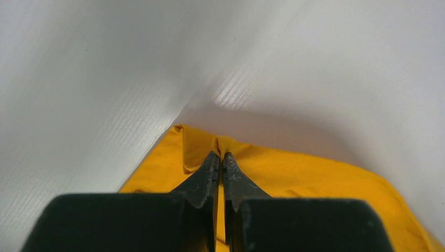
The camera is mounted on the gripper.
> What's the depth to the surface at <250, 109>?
20.0 cm.
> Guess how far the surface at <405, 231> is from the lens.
27.2 cm.
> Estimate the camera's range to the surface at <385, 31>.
19.2 cm.
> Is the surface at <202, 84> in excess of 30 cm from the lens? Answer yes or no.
No.
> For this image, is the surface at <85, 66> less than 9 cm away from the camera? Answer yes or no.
No.
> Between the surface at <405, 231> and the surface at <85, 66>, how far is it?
38.3 cm.
